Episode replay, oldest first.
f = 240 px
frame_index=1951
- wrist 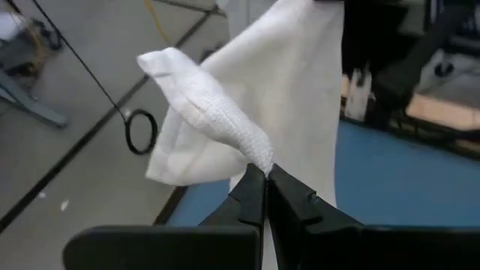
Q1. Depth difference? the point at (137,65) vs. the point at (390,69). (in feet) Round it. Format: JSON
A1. {"answer_ft": 5}

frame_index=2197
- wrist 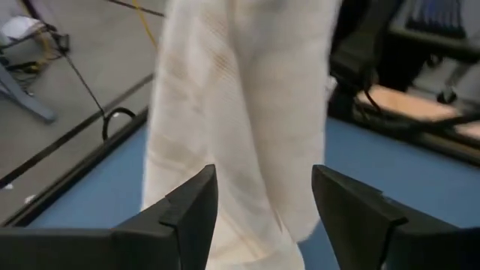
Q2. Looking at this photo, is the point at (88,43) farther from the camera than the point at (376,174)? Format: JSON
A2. {"answer": true}

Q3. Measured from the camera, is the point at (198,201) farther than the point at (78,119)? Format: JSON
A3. {"answer": false}

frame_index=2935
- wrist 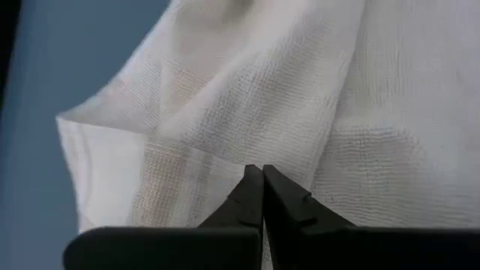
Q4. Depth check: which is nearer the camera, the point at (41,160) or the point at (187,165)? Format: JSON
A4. {"answer": "point at (187,165)"}

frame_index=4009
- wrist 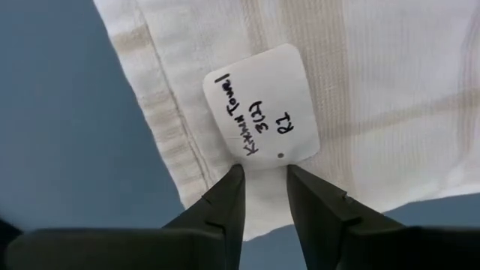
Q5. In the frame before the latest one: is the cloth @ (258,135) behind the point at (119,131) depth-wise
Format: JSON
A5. {"answer": false}

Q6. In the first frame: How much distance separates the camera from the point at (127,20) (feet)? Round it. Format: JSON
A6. {"answer_ft": 8}

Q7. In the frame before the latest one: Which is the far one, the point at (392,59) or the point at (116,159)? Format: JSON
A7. {"answer": "point at (116,159)"}

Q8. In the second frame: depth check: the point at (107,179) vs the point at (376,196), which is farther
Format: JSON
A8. {"answer": "point at (107,179)"}

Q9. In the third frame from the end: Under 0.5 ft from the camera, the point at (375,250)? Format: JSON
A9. {"answer": true}

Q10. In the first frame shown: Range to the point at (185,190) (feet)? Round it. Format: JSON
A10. {"answer_ft": 2}

